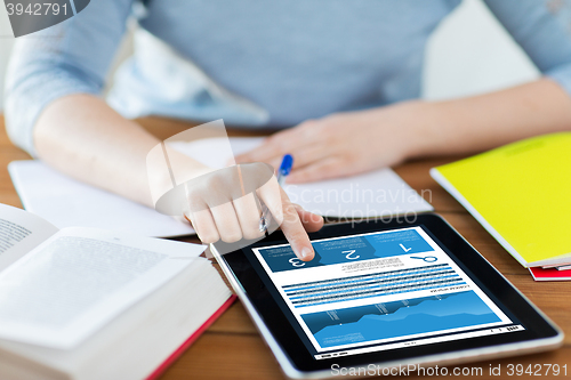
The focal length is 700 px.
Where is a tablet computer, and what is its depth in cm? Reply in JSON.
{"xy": [383, 299], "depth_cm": 47.3}
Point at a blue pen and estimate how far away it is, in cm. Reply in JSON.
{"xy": [281, 182], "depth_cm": 63.8}
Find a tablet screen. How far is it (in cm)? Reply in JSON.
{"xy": [379, 294], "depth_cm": 47.8}
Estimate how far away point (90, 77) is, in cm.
71.9
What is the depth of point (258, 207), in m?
0.528
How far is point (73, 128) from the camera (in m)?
0.636
